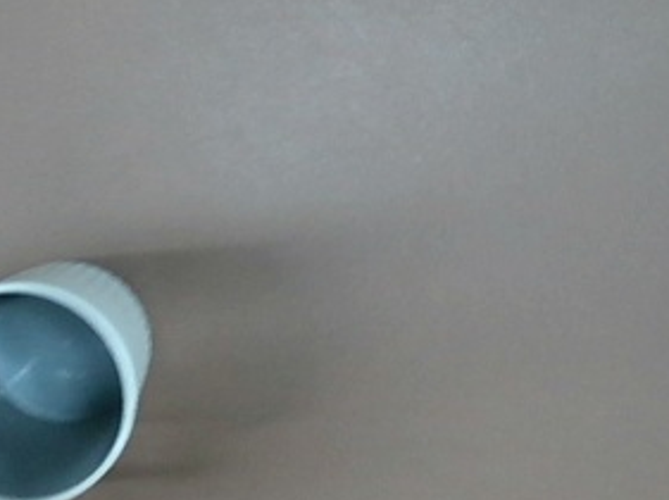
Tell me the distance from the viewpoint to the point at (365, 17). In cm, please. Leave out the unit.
41.2
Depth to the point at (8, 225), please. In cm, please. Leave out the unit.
40.7
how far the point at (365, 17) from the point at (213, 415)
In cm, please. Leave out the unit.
19.3
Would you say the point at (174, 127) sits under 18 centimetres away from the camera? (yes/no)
no
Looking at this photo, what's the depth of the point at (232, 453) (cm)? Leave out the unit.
42.7
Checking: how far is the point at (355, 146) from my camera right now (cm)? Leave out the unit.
41.7
